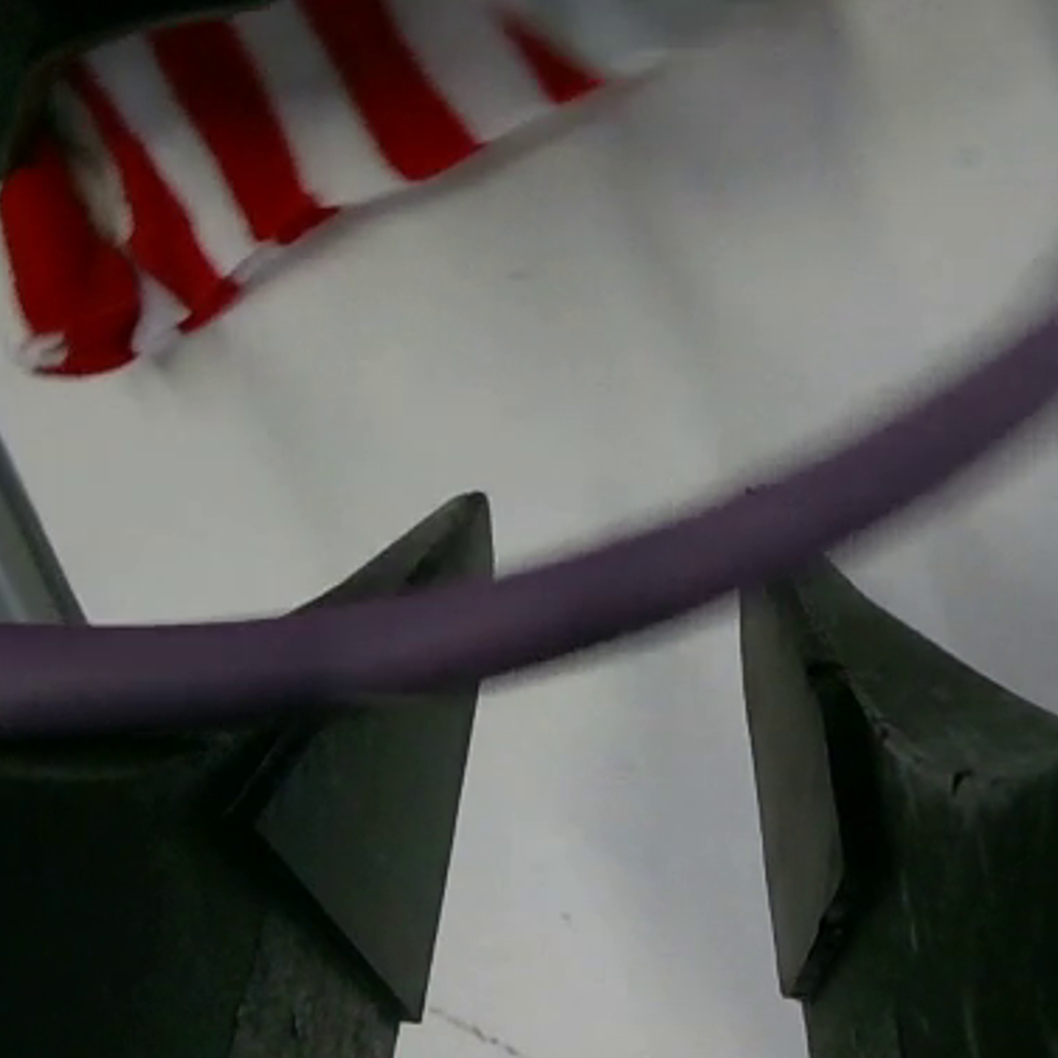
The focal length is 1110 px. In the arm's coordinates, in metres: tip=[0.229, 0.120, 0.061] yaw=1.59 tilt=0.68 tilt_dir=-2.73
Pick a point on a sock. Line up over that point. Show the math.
Sock: at (263, 85)
Where the gripper would land: (709, 420)
Offset right in the picture: about -0.082 m
Offset up in the picture: about 0.058 m
Picture right, in the arm's axes = (cos(yaw), sin(yaw)) = (cos(1.59), sin(1.59)) = (-0.019, 1.000)
Picture up, in the arm's axes = (-sin(yaw), cos(yaw)) = (-1.000, -0.019)
Move = offset right * picture right + offset up * picture up = -0.082 * (-0.019, 1.000) + 0.058 * (-1.000, -0.019) = (-0.056, -0.083) m
Goal = tip + move = (0.229, 0.120) + (-0.056, -0.083) = (0.173, 0.037) m
Length of the move = sqrt((-0.056)^2 + (-0.083)^2) = 0.100 m
Lined up before the move (within 0.02 m)? 0.100 >= 0.02, so no
